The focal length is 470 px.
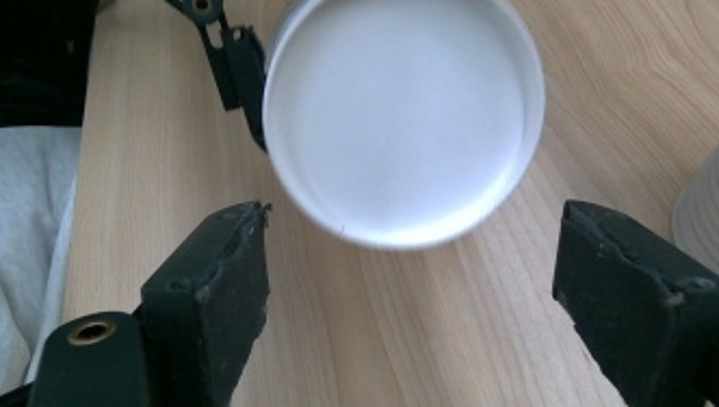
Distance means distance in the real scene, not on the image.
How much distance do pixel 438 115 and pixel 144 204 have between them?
182 mm

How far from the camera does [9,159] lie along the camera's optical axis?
0.927 ft

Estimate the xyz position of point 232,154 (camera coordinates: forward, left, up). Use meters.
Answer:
(0.251, 0.067, 0.026)

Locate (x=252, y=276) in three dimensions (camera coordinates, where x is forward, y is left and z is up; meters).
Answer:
(0.088, 0.020, -0.013)

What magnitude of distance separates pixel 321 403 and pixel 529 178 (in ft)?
0.432

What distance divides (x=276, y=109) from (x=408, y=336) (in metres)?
0.109

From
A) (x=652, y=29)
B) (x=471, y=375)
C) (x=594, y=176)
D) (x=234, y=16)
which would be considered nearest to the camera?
(x=471, y=375)

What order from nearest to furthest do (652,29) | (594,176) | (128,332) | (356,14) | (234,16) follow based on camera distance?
(128,332), (356,14), (594,176), (652,29), (234,16)

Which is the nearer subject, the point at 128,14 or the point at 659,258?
the point at 659,258

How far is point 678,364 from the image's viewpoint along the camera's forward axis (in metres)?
0.066

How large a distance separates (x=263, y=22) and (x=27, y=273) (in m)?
0.196

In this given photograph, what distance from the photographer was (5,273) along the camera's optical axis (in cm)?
23.3

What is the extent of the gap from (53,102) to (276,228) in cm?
21.1

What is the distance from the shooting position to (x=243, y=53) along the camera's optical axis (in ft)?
0.454

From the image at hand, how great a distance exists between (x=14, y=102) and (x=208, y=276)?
0.317 m

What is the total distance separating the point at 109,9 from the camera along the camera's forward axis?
1.130 ft

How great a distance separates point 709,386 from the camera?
6.6 centimetres

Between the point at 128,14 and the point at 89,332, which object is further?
the point at 128,14

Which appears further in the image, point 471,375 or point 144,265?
point 144,265

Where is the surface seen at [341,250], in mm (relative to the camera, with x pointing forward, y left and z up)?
(211, 8, -21)

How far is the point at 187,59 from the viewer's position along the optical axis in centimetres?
30.0

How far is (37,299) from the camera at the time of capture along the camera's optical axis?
229 millimetres

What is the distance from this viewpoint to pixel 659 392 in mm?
68
